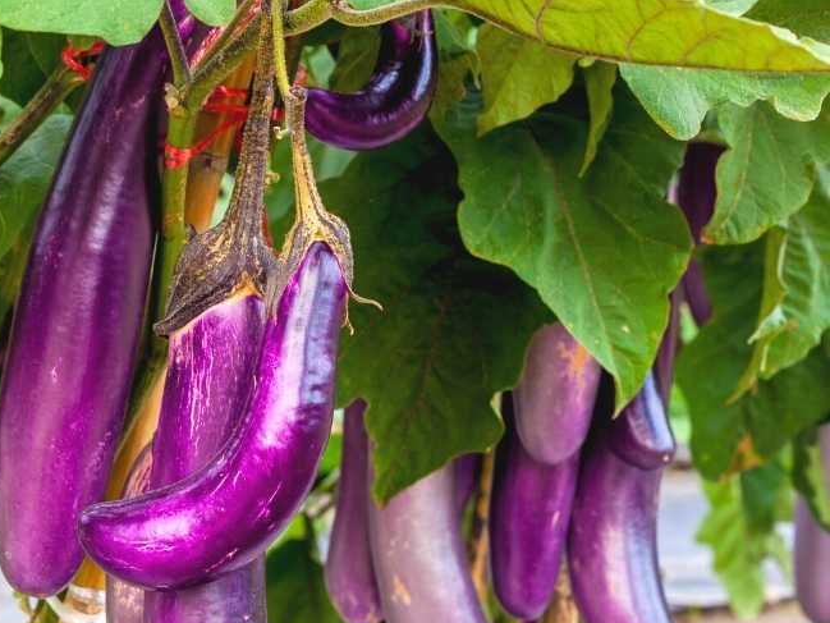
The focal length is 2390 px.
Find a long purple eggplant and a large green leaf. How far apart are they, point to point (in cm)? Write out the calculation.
Long purple eggplant: at (79, 325), depth ~ 85.8 cm
Large green leaf: at (423, 315), depth ~ 100.2 cm
Offset in the image plane ~ 13.8 cm
Depth offset = 100.2 - 85.8 = 14.4 cm
Distance = sqrt(offset in the image plane**2 + depth offset**2) = sqrt(13.8**2 + 14.4**2) = 19.9 cm
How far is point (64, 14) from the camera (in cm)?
76.7
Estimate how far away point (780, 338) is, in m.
1.03
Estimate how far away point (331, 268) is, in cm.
78.1
